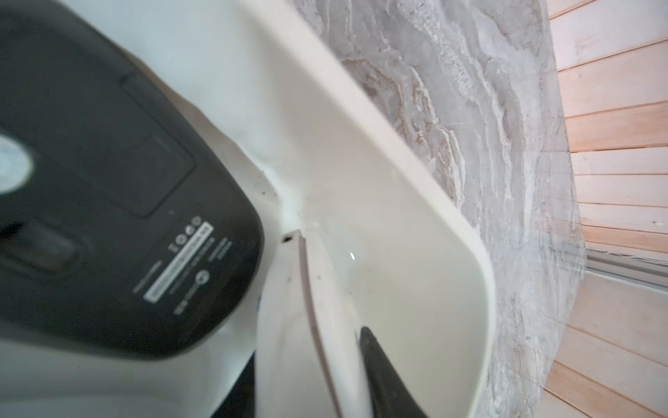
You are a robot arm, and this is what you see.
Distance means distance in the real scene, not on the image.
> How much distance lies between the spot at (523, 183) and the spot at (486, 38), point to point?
roughly 5.8 in
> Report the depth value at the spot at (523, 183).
roughly 9.8 in
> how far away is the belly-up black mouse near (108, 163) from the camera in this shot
roughly 2.1 in
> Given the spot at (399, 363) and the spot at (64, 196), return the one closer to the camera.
the spot at (64, 196)
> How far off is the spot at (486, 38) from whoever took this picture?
roughly 7.1 in
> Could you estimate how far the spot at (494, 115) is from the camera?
roughly 7.8 in
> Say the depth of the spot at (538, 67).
roughly 9.1 in
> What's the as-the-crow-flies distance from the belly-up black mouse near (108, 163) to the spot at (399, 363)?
roughly 7.4 in
